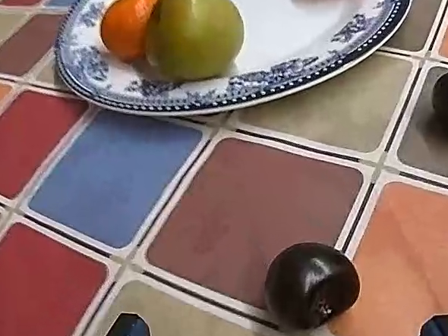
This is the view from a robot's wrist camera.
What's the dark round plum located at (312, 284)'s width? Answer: Looks like 1.1 in.
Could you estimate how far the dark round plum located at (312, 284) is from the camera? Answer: Looks like 5.4 in.
